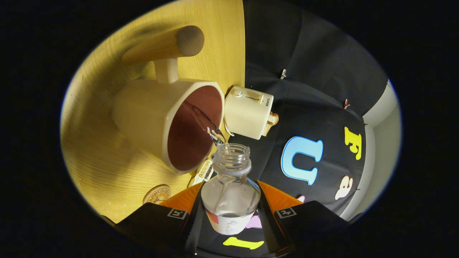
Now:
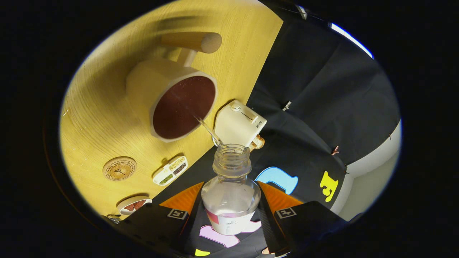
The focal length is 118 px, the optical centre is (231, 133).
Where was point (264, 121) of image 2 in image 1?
[271, 97]
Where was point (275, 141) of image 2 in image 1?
[286, 110]
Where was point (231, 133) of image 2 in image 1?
[244, 121]
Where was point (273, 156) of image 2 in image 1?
[291, 126]
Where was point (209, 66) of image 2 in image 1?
[193, 64]
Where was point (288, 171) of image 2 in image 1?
[310, 137]
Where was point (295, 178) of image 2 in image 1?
[320, 142]
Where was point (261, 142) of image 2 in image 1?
[275, 117]
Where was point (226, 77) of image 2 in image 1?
[214, 68]
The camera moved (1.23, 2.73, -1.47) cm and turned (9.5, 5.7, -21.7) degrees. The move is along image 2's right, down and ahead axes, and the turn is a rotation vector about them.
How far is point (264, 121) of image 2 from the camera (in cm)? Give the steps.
In image 1: (271, 97)
Lens distortion: too large to triangulate
Depth by eye ≈ 42.6 cm
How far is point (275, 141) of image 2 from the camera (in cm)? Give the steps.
In image 1: (286, 110)
Lens distortion: too large to triangulate
Depth by eye ≈ 82.2 cm
